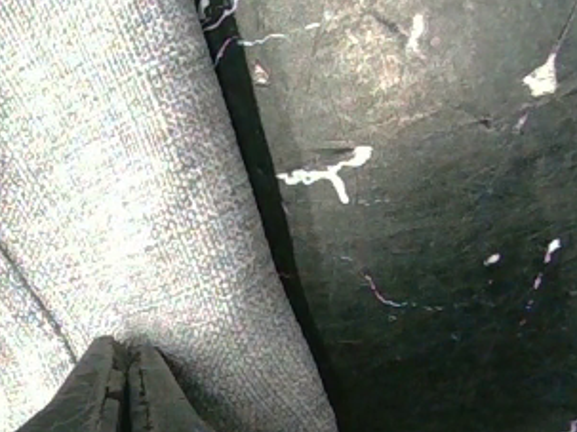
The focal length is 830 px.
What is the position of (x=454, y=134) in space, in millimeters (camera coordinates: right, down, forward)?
(25, -12, 134)

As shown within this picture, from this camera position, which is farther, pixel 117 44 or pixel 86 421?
pixel 117 44

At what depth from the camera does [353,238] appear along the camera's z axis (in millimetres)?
142

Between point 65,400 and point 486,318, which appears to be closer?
point 65,400

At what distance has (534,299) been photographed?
0.135 meters

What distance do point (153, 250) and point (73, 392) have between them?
32 mm

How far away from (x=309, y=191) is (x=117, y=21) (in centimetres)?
4.3

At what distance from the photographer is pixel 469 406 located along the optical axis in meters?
0.141

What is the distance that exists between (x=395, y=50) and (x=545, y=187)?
1.21 inches

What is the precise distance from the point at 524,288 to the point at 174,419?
6.1 centimetres

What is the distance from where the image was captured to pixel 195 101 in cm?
13.6

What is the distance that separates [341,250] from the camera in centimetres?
14.2

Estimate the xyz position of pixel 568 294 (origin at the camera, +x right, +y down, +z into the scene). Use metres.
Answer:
(0.041, 0.012, 0.133)

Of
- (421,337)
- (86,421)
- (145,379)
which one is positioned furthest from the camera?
(421,337)

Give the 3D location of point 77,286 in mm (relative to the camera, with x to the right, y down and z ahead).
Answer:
(-38, 13, 144)

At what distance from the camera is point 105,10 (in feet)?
0.440

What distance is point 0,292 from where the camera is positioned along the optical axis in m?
0.148

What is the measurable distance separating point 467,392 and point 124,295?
59mm

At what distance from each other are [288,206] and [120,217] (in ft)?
0.094

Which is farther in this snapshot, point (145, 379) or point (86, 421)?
point (145, 379)

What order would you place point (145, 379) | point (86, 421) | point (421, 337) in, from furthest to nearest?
1. point (421, 337)
2. point (145, 379)
3. point (86, 421)

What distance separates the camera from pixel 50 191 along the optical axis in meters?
0.142

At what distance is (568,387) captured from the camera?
136 millimetres
